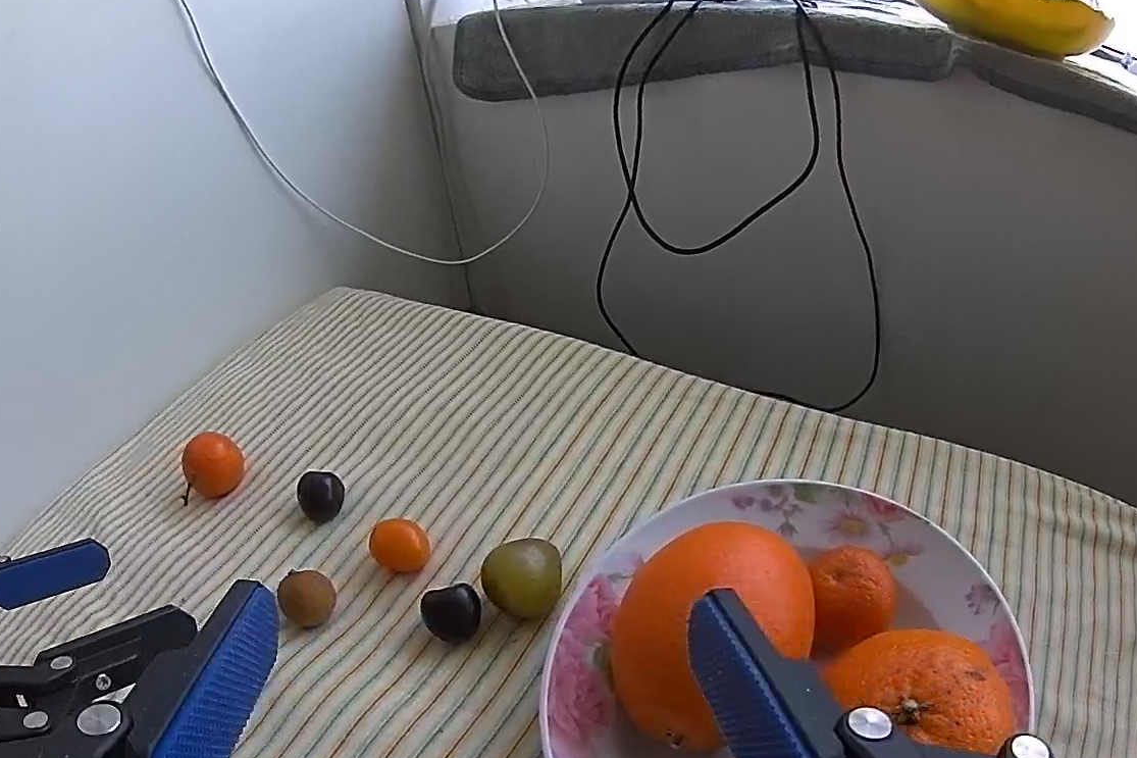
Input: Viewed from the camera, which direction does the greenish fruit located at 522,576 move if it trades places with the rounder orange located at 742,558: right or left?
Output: right
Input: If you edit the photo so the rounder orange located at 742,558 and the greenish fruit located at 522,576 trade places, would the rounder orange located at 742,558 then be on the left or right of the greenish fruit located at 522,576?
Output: left
